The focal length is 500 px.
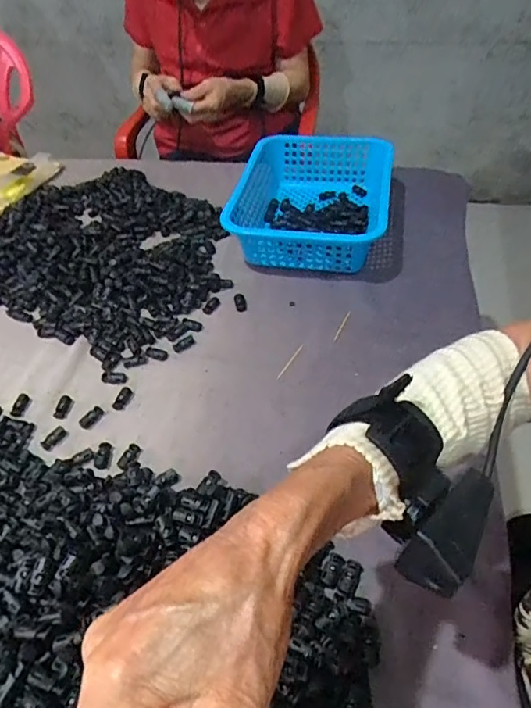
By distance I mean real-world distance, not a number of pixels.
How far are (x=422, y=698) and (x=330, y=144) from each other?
0.763m

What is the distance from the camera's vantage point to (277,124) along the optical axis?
109.5 centimetres

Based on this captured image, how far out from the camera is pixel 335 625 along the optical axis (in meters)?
0.377

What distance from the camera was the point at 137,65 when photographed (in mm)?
1131

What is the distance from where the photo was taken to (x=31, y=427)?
54.3 cm

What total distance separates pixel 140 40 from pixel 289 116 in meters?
0.364

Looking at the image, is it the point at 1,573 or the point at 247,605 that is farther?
the point at 1,573

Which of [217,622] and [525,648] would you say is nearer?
[217,622]

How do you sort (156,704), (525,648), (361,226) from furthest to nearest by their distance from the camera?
(361,226), (525,648), (156,704)

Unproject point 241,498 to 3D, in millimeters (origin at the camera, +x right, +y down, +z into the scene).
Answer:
(-22, 134, 461)

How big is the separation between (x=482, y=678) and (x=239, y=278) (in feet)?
1.710

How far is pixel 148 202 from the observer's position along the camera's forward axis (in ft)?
2.654

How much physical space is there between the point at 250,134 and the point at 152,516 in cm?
89.4

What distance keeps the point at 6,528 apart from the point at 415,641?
35.8 centimetres

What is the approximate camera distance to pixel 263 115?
3.502 ft

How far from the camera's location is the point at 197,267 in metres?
0.716

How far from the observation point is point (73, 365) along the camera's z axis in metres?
0.603

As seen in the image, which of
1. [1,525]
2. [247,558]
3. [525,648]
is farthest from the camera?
[1,525]

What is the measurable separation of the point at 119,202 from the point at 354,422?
70.8cm

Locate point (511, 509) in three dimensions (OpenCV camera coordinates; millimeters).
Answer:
(505, 320, 1018)

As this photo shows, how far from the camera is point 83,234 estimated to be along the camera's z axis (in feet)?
2.466

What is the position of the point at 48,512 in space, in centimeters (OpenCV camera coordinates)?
(-19.3, 14.1, 44.1)

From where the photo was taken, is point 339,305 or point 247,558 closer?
point 247,558
